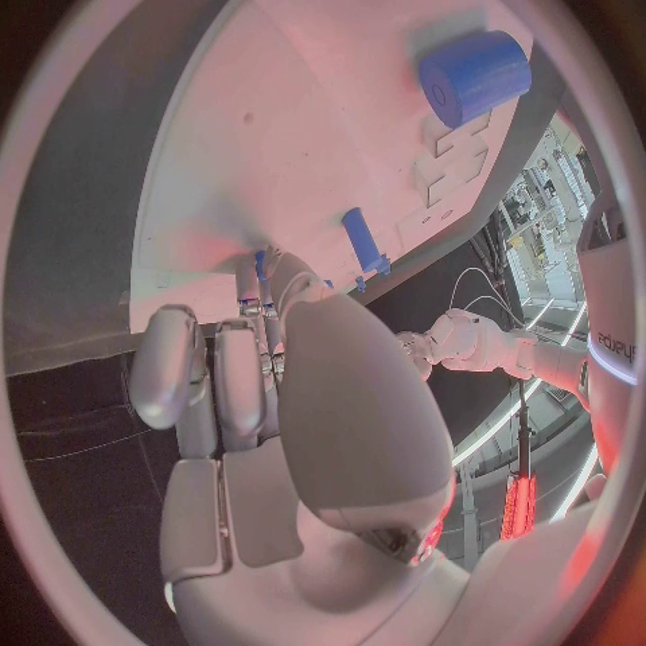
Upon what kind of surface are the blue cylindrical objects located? A flat, pale surface
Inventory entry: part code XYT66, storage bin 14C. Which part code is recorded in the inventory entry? The recorded part code is XYT66.
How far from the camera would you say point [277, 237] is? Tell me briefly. Approximately 13.4 centimetres.
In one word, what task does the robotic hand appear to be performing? Manipulation
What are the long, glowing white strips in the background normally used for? Providing illumination
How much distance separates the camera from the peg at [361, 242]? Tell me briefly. Roughly 12.5 centimetres.
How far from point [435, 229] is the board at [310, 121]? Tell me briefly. I get 30.5 centimetres.
